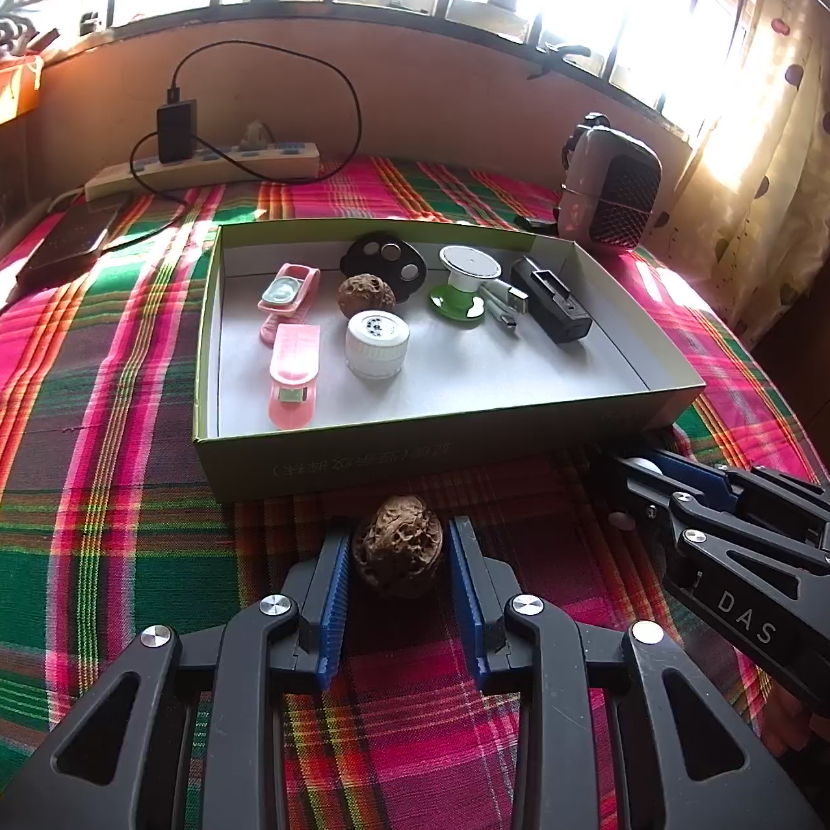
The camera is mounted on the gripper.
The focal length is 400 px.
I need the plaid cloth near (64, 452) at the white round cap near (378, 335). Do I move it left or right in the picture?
Right
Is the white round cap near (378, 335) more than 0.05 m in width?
No
